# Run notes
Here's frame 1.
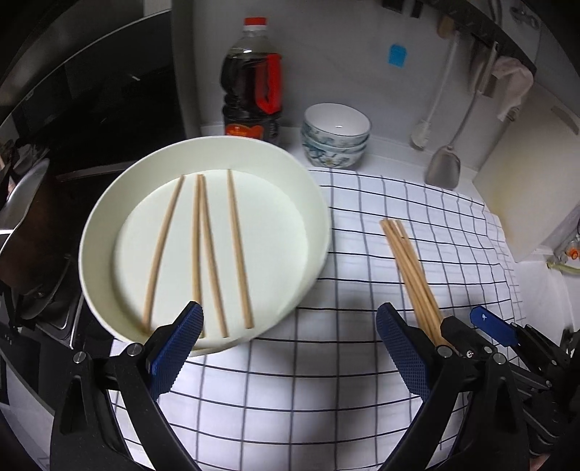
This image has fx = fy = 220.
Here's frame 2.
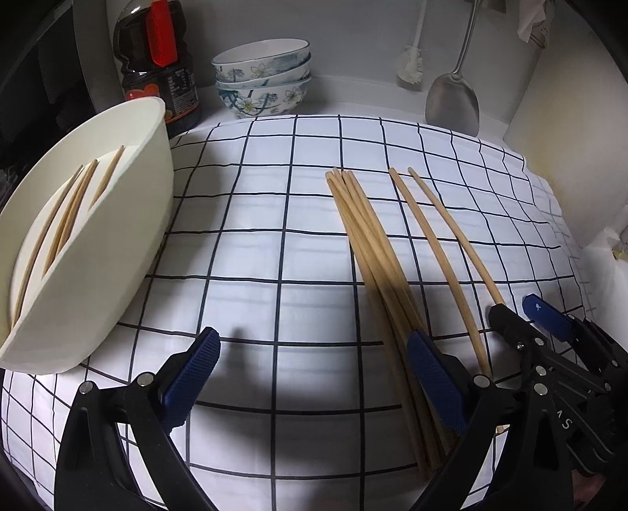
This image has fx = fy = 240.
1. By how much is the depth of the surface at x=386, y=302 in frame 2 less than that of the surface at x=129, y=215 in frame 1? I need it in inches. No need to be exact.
5 inches
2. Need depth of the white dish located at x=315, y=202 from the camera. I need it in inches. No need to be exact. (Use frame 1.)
approx. 10 inches
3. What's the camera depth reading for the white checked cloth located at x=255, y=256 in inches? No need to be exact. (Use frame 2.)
approx. 6 inches
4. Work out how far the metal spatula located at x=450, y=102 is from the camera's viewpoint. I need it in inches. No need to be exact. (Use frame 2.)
approx. 9 inches
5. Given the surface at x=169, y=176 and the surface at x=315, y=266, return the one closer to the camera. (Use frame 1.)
the surface at x=315, y=266
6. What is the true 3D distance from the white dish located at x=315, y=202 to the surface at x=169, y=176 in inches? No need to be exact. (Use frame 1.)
approx. 9 inches
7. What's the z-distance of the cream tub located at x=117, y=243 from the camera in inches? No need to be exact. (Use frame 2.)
approx. 4 inches
